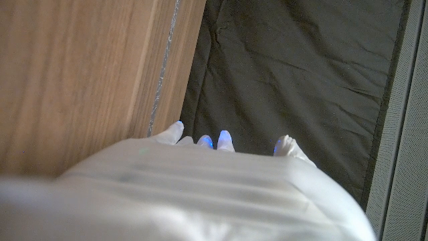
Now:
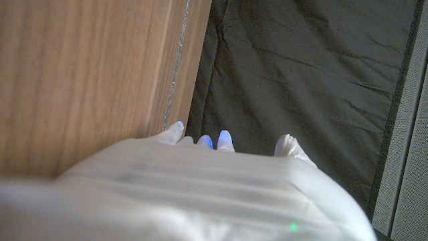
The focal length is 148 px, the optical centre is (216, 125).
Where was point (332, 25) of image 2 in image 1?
[323, 31]
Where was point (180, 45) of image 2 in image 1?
[169, 40]
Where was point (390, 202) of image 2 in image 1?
[380, 207]
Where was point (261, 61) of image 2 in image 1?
[254, 63]
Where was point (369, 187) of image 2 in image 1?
[360, 190]
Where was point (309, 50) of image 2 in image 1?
[300, 54]
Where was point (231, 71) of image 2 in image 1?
[224, 72]
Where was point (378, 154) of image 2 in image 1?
[368, 157]
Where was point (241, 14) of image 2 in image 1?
[234, 17]
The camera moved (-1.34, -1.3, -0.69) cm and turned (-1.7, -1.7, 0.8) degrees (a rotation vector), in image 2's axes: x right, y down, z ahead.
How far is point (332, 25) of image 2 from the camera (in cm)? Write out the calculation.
Match in image 1: (323, 31)
Lens distortion: small, but non-square pixels can throw off triangulation
Depth ≈ 58.1 cm
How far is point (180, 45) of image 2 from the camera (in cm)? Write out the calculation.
Match in image 1: (169, 40)
Lens distortion: small, but non-square pixels can throw off triangulation
Depth ≈ 28.2 cm
